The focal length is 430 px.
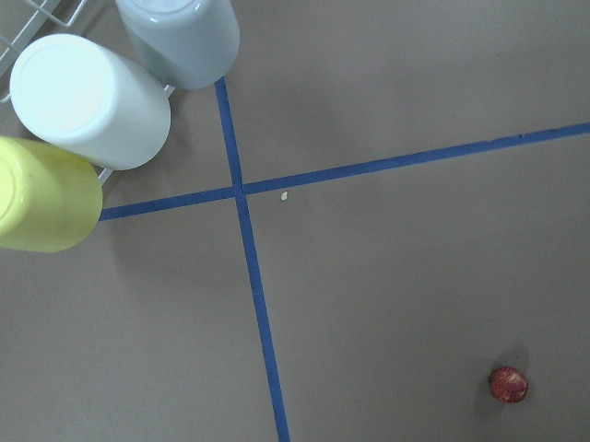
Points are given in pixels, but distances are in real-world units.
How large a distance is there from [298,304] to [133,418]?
0.175 metres

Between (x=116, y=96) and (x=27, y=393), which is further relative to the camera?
(x=27, y=393)

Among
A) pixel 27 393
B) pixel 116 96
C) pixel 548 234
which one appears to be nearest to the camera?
pixel 116 96

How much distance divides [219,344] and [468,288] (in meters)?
0.230

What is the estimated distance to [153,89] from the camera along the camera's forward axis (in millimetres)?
274

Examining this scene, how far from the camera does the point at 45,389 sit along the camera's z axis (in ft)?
1.213

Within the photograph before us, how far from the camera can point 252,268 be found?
0.381 m

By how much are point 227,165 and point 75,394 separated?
0.786 ft

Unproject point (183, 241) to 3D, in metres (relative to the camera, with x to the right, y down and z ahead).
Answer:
(-0.098, 0.016, 0.378)

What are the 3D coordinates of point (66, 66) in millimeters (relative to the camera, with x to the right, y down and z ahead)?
(-119, -82, 223)

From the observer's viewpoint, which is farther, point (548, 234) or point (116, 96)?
point (548, 234)

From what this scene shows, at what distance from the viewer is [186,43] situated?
0.815 ft

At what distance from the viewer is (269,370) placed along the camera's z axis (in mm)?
381

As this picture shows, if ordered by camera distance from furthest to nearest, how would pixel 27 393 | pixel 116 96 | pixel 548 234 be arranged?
1. pixel 548 234
2. pixel 27 393
3. pixel 116 96

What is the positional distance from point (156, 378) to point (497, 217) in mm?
338

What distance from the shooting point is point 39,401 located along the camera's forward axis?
1.211ft

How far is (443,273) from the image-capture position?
15.37 inches

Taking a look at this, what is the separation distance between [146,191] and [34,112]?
15.6 cm

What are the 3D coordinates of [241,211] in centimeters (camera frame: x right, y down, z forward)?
(-4.8, -1.1, 38.1)

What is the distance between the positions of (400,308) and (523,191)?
0.157 meters

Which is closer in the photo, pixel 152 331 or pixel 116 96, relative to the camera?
pixel 116 96

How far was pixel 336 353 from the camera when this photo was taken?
384 mm

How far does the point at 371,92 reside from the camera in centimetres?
38.9
